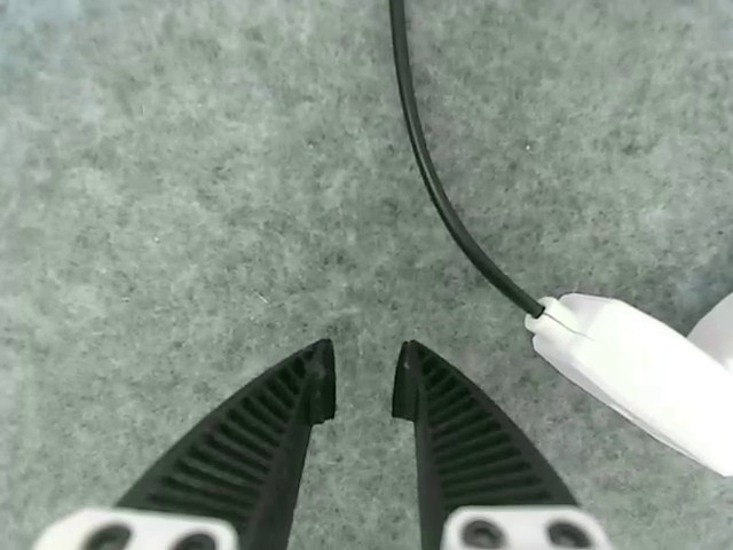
- Pixel (627, 395) is how far from pixel (584, 409) (meters)? Tell me briefly.
- My estimate is 0.029 m.
- So how far away from us is pixel (91, 135) in this picture (meters)? Tell me briefly.
- 0.133 m, roughly.
- how far away is pixel (96, 222) from the camera in this shot
Measure in meters. Tell me briefly.
- Somewhere near 0.134 m.
- From pixel (91, 135), how far is pixel (685, 509) (meters)? Tell me briefly.
- Best guess: 0.194 m.
- For this image, determine the depth of pixel (584, 409). Measure in meters. Tell me briefly.
- Roughly 0.147 m from the viewpoint.
- Tell me the distance from the viewpoint to pixel (685, 509). Measure in meters. Tell me briefly.
- Depth: 0.150 m.
